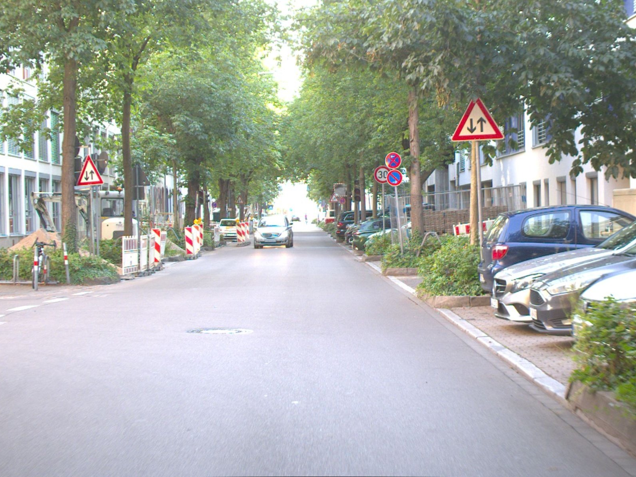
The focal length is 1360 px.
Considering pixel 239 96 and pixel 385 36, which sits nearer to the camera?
pixel 385 36

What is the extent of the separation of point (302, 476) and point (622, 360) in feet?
10.2

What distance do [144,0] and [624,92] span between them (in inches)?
449

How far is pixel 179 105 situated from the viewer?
58955mm

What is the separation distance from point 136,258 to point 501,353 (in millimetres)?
21131

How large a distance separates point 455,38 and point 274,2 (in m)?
21.1

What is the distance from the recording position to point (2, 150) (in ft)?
165

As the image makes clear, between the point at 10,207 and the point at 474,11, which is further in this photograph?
the point at 10,207

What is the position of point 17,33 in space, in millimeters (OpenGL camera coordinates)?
(-6424, 4368, -29127)

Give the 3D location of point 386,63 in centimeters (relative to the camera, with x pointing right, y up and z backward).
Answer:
(115, 292, -2281)

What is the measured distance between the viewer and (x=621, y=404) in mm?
9282

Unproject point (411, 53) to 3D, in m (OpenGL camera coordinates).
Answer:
(1.52, 2.99, -22.13)

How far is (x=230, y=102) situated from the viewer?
5701 centimetres

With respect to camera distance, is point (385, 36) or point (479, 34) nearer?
point (479, 34)

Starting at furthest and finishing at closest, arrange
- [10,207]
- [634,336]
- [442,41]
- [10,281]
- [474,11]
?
[10,207], [10,281], [442,41], [474,11], [634,336]

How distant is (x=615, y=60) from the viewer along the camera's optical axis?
68.6ft

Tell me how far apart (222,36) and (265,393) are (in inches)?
1142

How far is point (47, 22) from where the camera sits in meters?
28.7

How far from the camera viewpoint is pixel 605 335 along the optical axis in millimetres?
10331

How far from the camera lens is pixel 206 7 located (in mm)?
32840

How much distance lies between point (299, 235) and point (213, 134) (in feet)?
40.2

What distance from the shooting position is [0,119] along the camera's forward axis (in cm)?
5015

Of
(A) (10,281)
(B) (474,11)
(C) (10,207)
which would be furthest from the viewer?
(C) (10,207)
